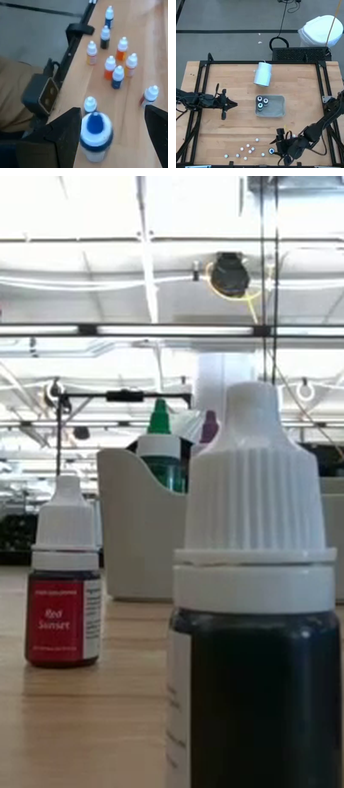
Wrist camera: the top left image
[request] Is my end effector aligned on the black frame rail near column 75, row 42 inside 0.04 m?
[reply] No
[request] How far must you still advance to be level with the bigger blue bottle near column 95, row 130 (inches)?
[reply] ~0.4 in
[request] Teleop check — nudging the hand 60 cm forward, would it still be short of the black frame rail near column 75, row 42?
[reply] No
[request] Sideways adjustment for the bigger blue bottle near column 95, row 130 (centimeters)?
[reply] Left 1.4 cm
